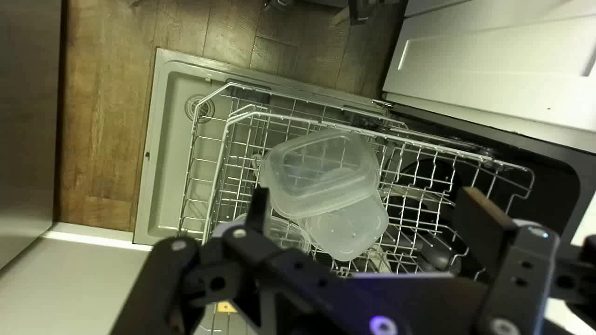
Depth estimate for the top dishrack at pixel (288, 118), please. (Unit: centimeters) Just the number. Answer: 50.6
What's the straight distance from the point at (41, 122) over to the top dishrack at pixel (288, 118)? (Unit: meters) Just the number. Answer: 0.834
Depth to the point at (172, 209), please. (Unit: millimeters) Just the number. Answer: 1001
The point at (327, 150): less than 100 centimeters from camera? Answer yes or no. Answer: yes
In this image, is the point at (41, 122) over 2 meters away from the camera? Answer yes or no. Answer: no
